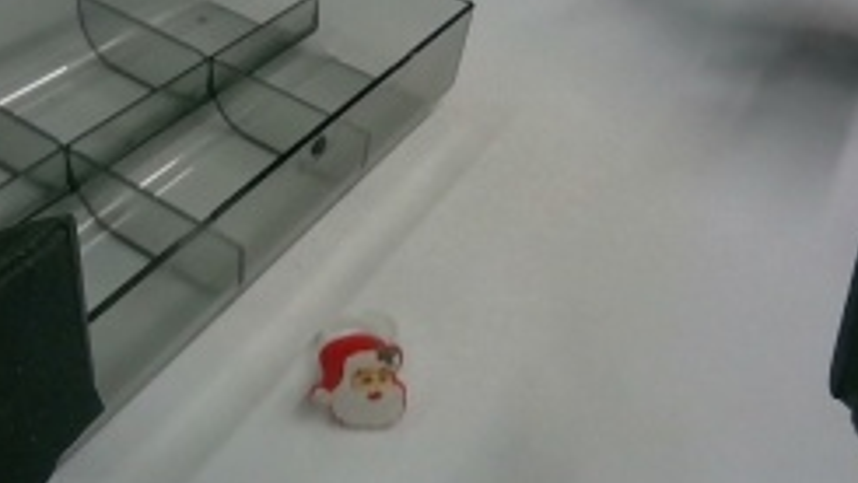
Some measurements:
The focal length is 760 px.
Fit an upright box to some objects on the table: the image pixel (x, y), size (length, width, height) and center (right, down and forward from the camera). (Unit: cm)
- santa claus ring: [358, 383]; [2.2, 1.1, 2.5]; [-1.6, 3.5, 18.2] cm

